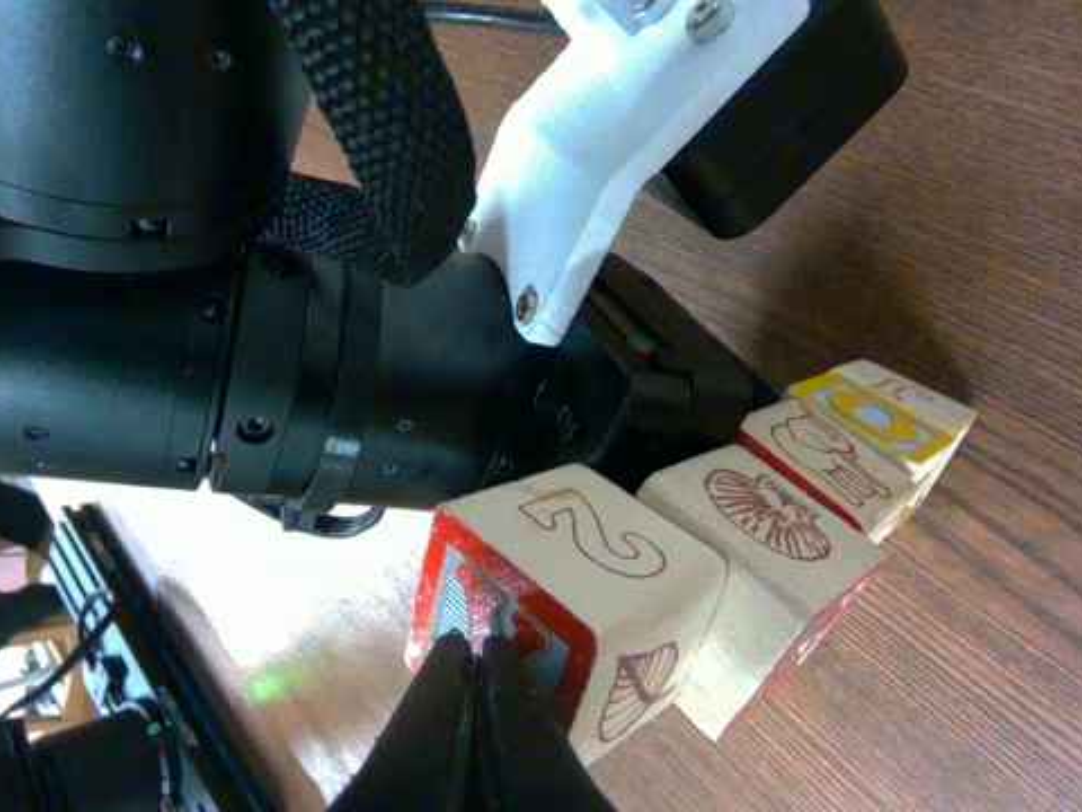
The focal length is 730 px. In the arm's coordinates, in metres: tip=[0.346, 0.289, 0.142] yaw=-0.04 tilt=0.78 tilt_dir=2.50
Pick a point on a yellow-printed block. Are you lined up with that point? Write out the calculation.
Yellow-printed block: pixel (911, 440)
Going straight down, the gripper lands at: (809, 515)
Gap right in the image ≈ 0.034 m
Gap up in the image ≈ 0.026 m
Image right, in the arm's axes = (cos(yaw), sin(yaw)) = (cos(-0.04), sin(-0.04)) = (0.999, -0.040)
Image up, in the arm's axes = (-sin(yaw), cos(yaw)) = (0.040, 0.999)
Move = gap right × image right + gap up × image up = 0.034 × (0.999, -0.040) + 0.026 × (0.040, 0.999) = (0.035, 0.025) m
New position = tip + move = (0.346, 0.289) + (0.035, 0.025) = (0.381, 0.314) m
Distance to move = √(0.035² + 0.025²) = 0.043 m
Lined up (within 0.02 m)? 0.043 ≥ 0.02, so no
